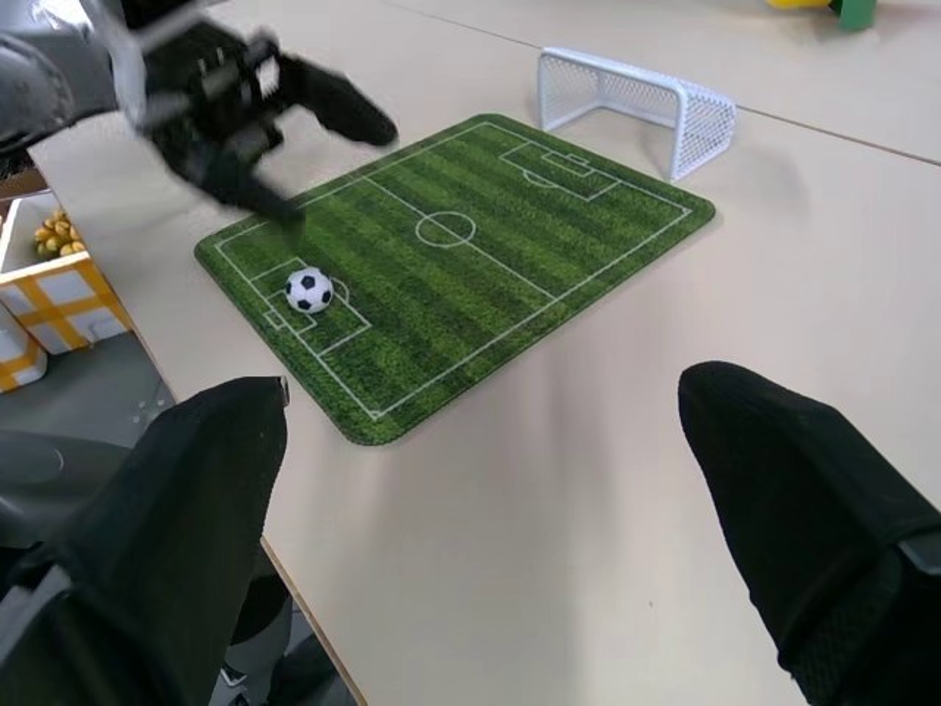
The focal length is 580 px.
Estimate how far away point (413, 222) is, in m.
0.343
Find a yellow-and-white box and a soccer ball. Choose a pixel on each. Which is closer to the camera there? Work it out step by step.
Yellow-and-white box: at (61, 300), depth ~ 137.6 cm
Soccer ball: at (309, 290), depth ~ 29.2 cm
Compare the depths: 29.2 < 137.6
Answer: soccer ball
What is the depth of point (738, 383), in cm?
8.5
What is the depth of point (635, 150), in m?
0.378
